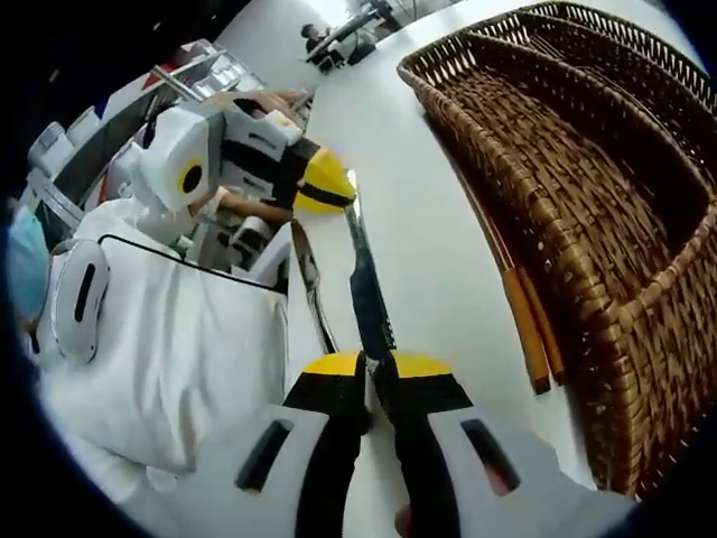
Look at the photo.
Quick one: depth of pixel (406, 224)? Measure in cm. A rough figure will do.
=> Estimated at 16 cm.
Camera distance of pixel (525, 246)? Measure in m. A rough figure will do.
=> 0.10 m or so.
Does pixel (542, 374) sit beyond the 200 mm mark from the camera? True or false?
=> false
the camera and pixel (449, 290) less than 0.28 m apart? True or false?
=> true
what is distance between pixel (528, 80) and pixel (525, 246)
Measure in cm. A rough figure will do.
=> My estimate is 14 cm.
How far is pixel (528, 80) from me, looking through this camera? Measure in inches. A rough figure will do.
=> The depth is 5 in.
